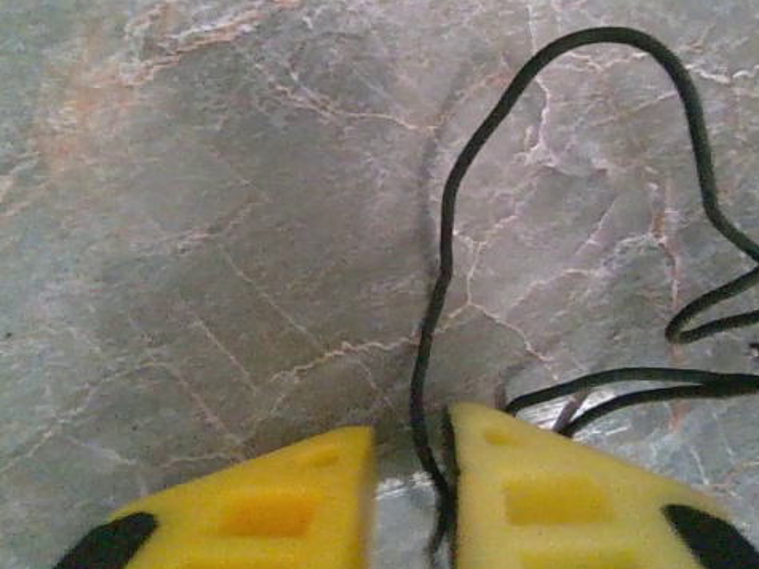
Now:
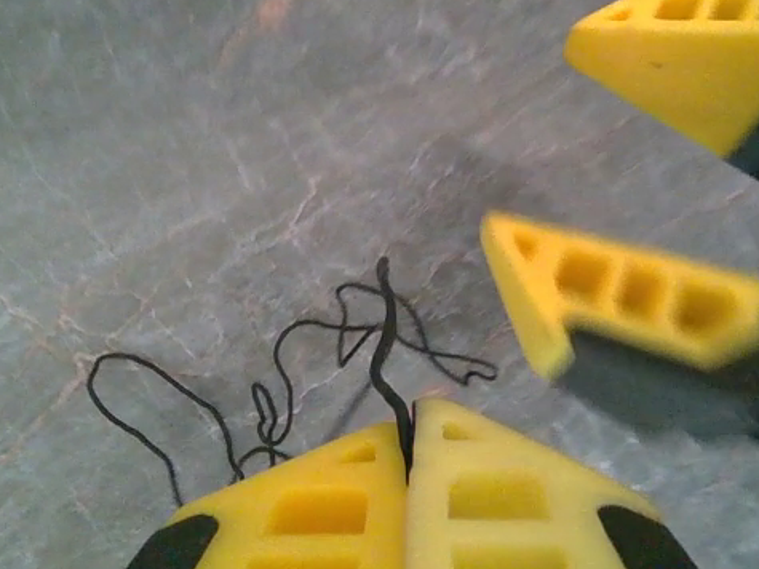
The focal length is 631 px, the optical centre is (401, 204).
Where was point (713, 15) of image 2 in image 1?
out of view
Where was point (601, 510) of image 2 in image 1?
on the gripper
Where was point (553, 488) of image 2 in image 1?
on the gripper
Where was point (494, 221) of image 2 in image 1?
moved
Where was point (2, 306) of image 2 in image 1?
out of view
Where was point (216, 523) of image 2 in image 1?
on the gripper
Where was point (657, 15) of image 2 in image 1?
out of view
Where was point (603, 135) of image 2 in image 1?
out of view
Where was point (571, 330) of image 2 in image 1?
moved
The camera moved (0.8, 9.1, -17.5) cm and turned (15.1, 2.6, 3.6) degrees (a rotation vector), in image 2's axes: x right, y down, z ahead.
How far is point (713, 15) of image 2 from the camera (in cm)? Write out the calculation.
Same point in image 1: out of view, so can't triangulate
Estimated depth: about 16.2 cm
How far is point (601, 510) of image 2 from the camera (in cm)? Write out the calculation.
Same point in image 1: it moves with the camera, so can't triangulate
Estimated depth: about 6.0 cm
